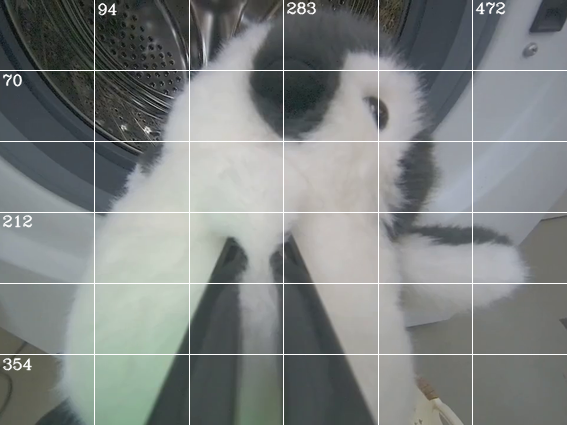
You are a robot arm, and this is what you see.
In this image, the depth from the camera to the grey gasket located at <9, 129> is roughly 17.0 centimeters.
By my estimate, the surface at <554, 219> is 66.6 centimeters from the camera.
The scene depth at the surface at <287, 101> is 9.6 centimeters.
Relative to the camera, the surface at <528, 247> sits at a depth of 63.3 centimeters.
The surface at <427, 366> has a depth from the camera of 48.0 centimeters.
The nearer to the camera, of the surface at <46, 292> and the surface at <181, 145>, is the surface at <181, 145>.
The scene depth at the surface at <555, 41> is 18.2 centimeters.
